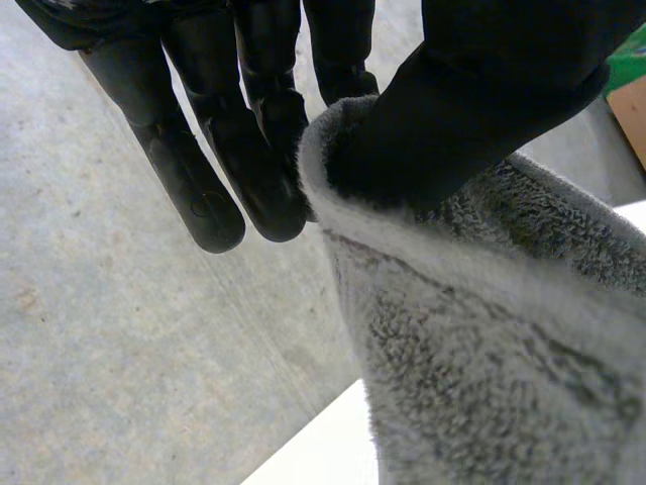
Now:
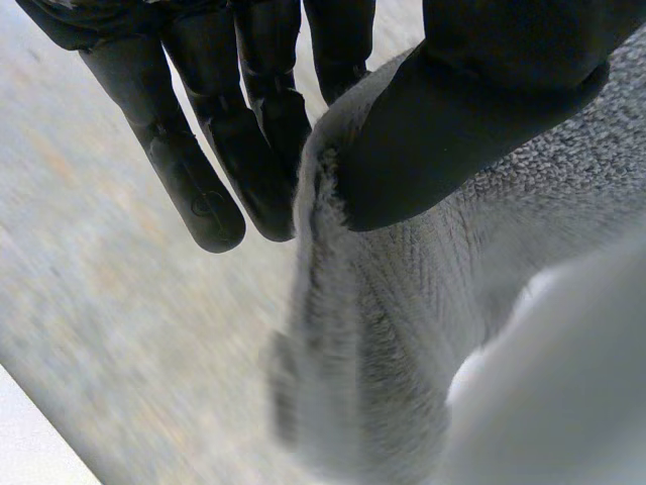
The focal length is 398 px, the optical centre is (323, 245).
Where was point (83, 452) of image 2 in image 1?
out of view
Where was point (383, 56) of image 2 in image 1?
hidden
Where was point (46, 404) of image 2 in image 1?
out of view
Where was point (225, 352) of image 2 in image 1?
[33, 453]
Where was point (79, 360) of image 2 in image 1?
out of view
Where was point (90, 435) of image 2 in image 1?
out of view
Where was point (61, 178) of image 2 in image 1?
out of view
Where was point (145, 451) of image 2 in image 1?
out of view
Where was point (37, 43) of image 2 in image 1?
out of view
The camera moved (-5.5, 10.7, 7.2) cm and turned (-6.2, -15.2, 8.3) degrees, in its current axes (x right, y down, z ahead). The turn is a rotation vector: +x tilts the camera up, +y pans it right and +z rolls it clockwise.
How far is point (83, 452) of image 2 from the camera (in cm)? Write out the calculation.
Same point in image 1: out of view, so can't triangulate
Depth ≈ 53.4 cm
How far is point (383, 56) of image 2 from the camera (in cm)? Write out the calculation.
Same point in image 1: hidden, so can't triangulate
Depth ≈ 63.9 cm
